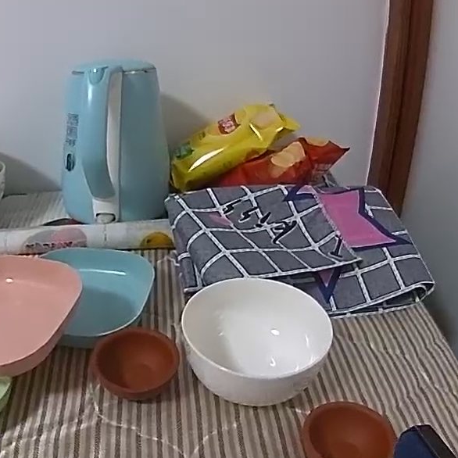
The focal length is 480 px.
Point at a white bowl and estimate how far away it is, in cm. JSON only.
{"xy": [256, 335], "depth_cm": 42.2}
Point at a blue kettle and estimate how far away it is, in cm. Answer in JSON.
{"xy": [130, 106], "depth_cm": 53.6}
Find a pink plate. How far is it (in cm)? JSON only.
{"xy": [0, 314], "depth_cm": 42.0}
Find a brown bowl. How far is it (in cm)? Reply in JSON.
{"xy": [347, 441], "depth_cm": 34.1}
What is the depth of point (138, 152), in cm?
56.3
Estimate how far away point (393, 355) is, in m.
0.44
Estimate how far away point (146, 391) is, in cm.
36.3
